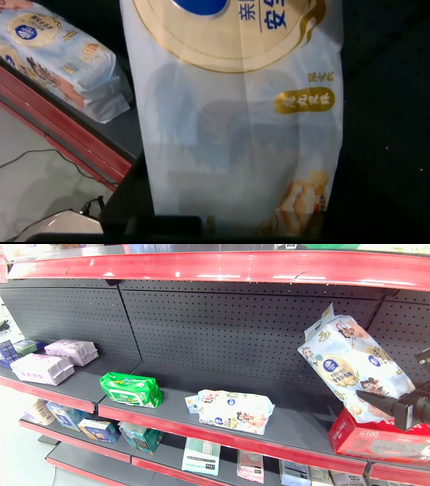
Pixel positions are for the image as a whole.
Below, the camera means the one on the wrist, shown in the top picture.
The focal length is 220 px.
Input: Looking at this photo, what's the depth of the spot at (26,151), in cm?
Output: About 112.6 cm.
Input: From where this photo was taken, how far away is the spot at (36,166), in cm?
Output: About 110.4 cm.
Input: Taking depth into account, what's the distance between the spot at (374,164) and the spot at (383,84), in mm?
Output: About 153 mm.
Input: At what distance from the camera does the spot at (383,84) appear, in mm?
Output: About 317 mm.
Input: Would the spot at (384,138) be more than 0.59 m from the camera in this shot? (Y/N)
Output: N.
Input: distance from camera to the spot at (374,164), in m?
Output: About 0.387 m.
